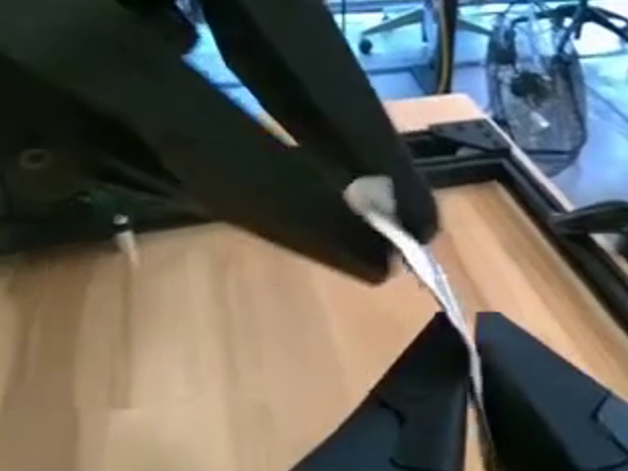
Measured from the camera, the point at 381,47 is 310 cm away.
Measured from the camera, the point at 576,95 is 217 cm away.
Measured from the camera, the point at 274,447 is 36 cm away.
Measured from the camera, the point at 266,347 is 42 cm away.
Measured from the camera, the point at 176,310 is 45 cm away.
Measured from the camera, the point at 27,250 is 51 cm away.
